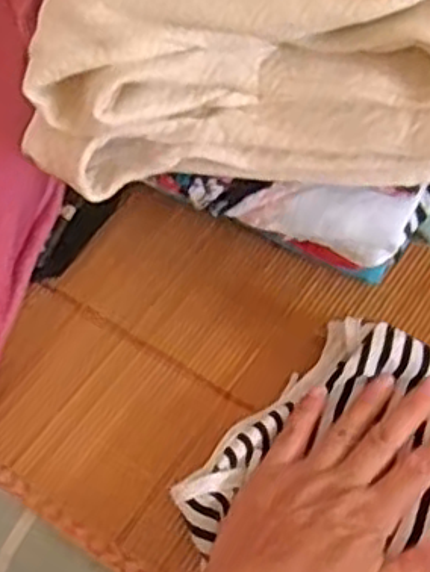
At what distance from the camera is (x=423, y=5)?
40.6 cm

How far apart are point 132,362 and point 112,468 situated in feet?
0.224

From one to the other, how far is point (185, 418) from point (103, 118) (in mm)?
181

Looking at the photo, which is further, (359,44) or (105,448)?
(105,448)

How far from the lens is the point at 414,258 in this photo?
0.536 m

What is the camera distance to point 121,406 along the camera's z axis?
1.693ft

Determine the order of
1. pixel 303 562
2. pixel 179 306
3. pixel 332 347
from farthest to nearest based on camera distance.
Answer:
pixel 179 306 > pixel 332 347 > pixel 303 562

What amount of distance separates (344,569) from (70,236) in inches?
11.46

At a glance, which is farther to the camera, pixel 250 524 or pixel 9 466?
pixel 9 466

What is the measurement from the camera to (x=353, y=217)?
460mm

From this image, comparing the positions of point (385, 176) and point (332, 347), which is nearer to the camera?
point (385, 176)

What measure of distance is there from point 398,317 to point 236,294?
103 mm

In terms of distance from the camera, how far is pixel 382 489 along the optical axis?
43.7cm

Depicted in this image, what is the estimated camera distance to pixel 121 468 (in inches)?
19.42

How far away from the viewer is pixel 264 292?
550 mm

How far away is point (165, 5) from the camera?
0.416 meters

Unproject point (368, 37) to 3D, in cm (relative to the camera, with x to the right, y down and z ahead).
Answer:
(7.3, -11.8, 41.3)

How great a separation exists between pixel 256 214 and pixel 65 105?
11.5 centimetres

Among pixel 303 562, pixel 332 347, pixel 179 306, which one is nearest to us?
pixel 303 562

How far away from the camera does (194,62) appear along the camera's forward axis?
1.397ft

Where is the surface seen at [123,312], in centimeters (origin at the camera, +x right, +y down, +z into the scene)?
(-5.7, 1.7, 55.4)

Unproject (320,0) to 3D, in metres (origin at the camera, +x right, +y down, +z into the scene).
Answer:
(0.048, -0.131, 0.402)

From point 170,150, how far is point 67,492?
0.197 m
